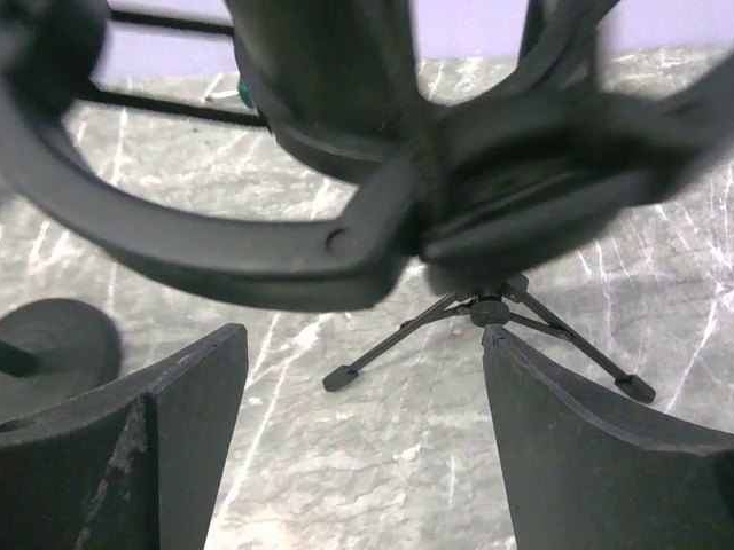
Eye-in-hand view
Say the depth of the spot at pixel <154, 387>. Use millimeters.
96 mm
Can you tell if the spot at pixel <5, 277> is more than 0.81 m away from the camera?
no
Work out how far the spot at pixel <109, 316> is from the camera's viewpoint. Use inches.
14.6 in
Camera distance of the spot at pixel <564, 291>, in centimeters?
33.9 cm
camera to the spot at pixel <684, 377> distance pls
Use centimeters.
30.3 cm
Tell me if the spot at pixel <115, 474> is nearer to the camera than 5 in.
yes
